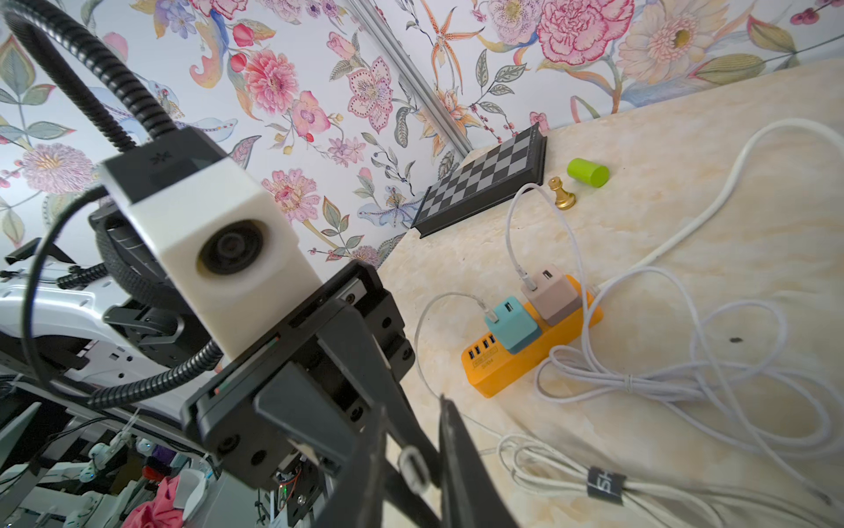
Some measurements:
In a left-to-right mirrored copy of this picture, which half holds the beige charger near (550, 298): right or left?
(A) right
(B) left
(B)
Suppose another picture is butted against this photo's right edge. Is the beige charger near (550, 298) nearer that shared border than the opposite edge?
(A) no
(B) yes
(B)
